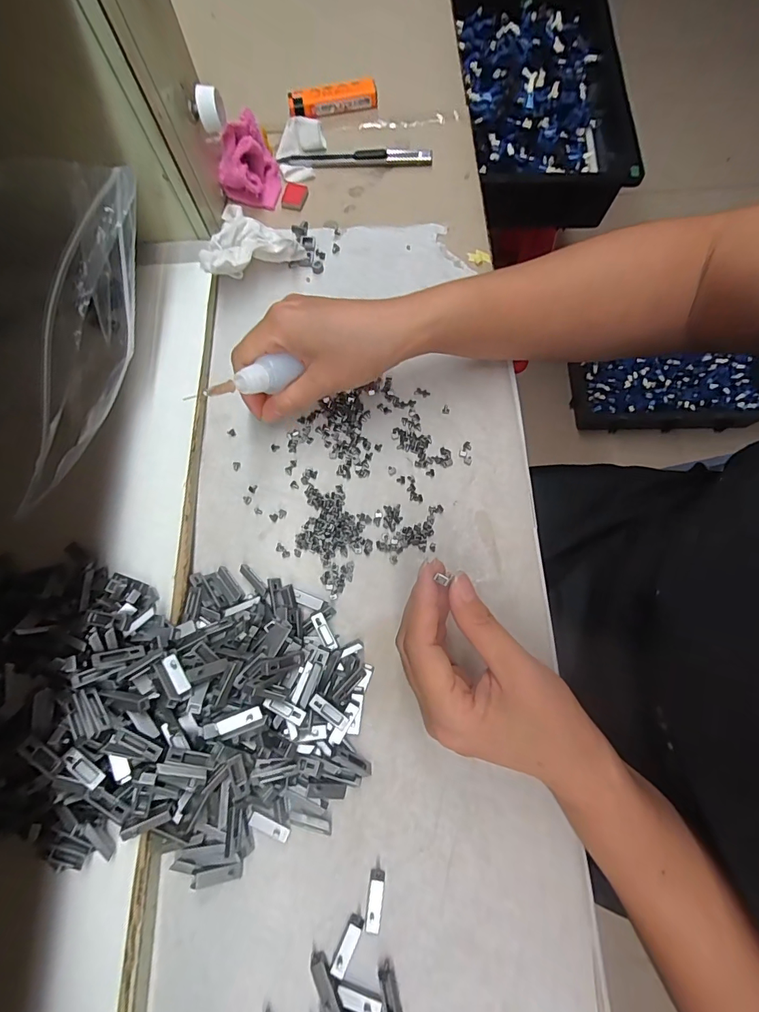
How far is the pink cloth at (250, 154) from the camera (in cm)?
35.8
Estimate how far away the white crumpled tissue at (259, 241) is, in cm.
34.1
